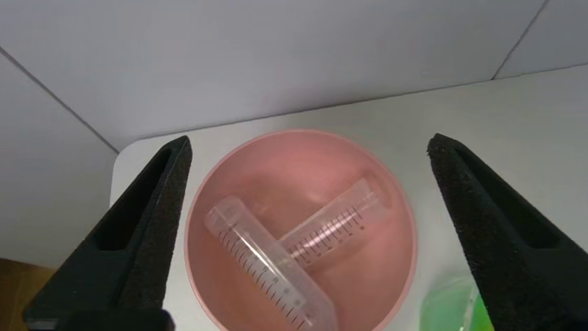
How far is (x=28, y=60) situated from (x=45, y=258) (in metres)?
0.661

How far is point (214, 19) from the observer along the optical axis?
0.751 feet

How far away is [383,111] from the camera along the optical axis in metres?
0.340

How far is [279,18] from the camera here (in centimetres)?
23.7

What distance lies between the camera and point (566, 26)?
0.292 metres

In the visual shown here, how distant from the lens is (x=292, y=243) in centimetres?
25.1

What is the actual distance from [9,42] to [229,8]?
150mm

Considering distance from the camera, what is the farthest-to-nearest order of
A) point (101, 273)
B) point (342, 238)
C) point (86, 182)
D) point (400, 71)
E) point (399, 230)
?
point (86, 182)
point (400, 71)
point (342, 238)
point (399, 230)
point (101, 273)

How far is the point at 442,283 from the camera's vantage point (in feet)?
0.889

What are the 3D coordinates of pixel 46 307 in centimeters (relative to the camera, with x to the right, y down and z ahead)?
(-4.7, 2.7, 6.3)

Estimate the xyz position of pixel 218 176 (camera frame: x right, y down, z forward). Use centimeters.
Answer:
(-5.5, 0.8, 24.2)

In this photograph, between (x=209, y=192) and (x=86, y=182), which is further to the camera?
(x=86, y=182)

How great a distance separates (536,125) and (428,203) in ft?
0.442

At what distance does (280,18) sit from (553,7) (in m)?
0.219

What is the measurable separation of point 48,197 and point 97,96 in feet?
0.829

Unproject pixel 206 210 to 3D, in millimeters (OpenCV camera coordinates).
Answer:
(-62, 32, 239)

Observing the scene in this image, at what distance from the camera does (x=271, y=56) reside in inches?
10.61

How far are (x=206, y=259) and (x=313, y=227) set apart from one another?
0.262 ft

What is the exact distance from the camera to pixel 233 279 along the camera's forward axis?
0.807ft

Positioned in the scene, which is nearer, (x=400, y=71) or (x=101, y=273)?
(x=101, y=273)

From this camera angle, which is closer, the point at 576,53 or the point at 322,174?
the point at 322,174

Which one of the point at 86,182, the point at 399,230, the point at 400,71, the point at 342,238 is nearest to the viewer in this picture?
the point at 399,230

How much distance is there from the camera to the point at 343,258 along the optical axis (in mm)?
268
